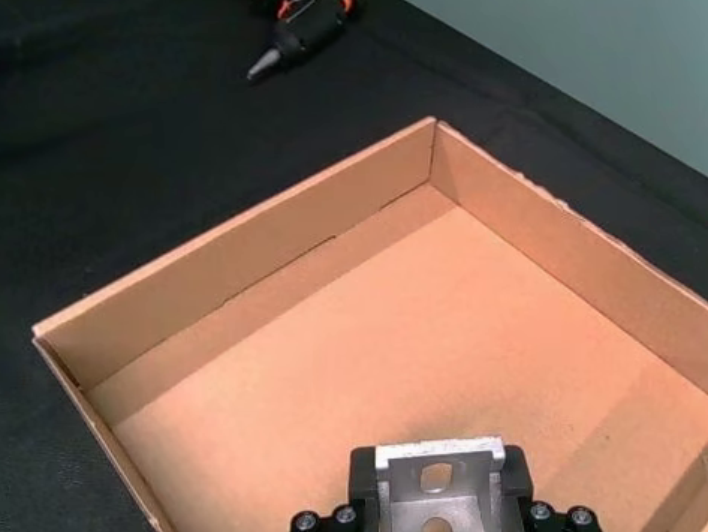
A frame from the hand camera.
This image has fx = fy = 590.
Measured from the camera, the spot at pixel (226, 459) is 22 cm away.
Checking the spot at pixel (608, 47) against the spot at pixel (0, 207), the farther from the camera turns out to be the spot at pixel (608, 47).
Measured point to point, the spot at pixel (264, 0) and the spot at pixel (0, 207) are 23 cm apart.
